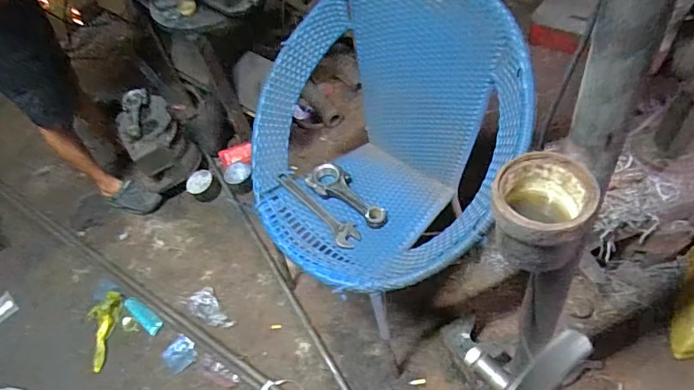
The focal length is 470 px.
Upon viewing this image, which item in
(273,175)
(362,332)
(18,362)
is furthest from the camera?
(18,362)

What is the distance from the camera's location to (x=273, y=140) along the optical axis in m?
1.350

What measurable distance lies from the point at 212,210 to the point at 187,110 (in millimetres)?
637

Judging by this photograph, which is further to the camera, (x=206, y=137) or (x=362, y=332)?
(x=206, y=137)

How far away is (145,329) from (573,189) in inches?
60.87

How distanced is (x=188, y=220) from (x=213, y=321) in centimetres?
46.8

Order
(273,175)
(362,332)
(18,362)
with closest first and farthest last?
1. (273,175)
2. (362,332)
3. (18,362)

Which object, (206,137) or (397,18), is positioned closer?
(397,18)

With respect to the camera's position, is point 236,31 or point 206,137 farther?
point 206,137

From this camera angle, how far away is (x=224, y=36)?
1759mm

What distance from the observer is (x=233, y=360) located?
1549mm

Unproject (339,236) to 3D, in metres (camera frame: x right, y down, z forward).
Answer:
(-0.019, 0.105, 1.191)

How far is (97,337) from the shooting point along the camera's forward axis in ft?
5.411

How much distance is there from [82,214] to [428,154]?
1.635 meters

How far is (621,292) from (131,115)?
181.9cm

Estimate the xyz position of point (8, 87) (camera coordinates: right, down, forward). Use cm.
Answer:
(-108.7, -34.6, 152.0)

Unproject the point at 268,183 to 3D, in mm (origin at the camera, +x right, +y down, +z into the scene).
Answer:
(-218, -31, 1319)

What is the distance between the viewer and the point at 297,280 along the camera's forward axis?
1.658 meters

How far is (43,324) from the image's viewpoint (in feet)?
5.799

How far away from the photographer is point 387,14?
119.1 centimetres

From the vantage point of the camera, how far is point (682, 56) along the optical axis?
1.173 metres

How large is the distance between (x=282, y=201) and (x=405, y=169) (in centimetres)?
34.9

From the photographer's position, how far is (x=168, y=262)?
6.070 feet
